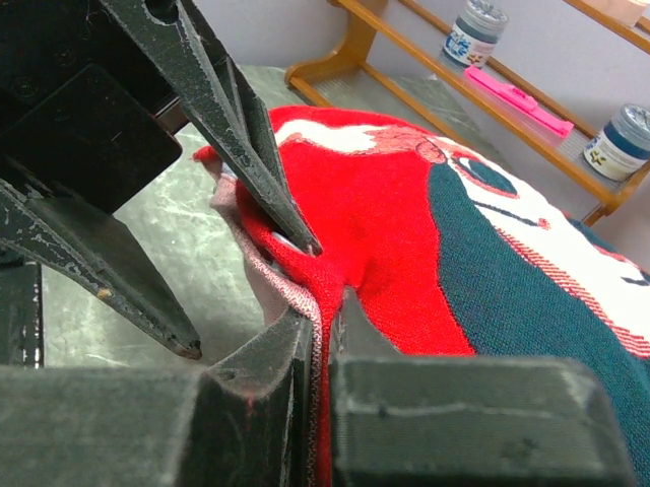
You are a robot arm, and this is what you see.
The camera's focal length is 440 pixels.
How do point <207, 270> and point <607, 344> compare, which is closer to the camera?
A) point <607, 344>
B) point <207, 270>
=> A
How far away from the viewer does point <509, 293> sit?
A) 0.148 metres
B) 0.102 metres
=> A
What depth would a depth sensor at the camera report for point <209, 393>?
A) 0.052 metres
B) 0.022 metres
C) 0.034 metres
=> C
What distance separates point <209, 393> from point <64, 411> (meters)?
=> 0.010 metres.
